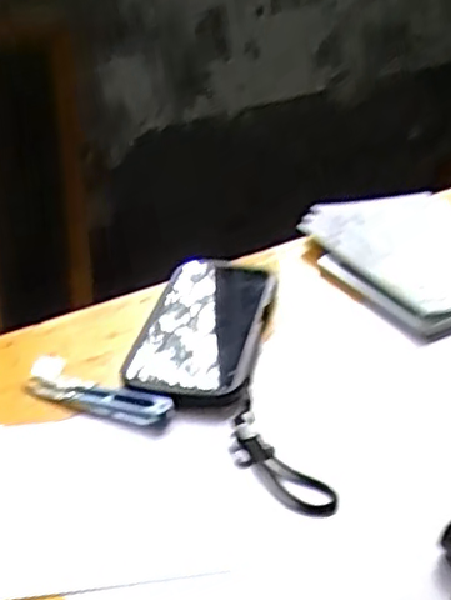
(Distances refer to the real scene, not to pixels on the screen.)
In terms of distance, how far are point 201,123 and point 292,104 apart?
0.24 m

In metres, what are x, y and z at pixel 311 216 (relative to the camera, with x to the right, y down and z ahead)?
(0.076, -0.073, 0.672)

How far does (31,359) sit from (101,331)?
5.6cm

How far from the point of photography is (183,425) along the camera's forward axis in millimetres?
454

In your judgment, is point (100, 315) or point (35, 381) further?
point (100, 315)

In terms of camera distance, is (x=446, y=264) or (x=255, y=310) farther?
(x=446, y=264)

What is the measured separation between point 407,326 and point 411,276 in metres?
0.05

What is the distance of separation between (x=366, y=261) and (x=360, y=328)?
0.07m

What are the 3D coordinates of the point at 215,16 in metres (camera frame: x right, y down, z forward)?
(-0.021, -0.565, 1.536)

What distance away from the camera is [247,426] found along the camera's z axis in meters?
0.45

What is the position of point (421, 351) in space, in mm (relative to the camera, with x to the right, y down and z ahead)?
(140, 37, 539)

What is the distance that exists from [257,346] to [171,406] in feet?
0.28

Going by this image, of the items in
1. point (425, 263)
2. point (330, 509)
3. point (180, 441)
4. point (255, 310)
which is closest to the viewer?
point (330, 509)

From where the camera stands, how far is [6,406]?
0.47 metres

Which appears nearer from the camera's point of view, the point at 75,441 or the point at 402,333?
the point at 75,441

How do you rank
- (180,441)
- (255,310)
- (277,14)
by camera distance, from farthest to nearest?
(277,14) > (255,310) > (180,441)

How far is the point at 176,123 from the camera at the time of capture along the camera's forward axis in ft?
5.50

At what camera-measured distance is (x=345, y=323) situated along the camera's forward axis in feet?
1.83

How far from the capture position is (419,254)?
606 mm

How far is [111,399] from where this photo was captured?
465 millimetres

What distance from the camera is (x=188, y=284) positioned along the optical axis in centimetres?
58.7

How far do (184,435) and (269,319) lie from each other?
136 millimetres

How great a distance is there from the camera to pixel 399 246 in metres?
0.61
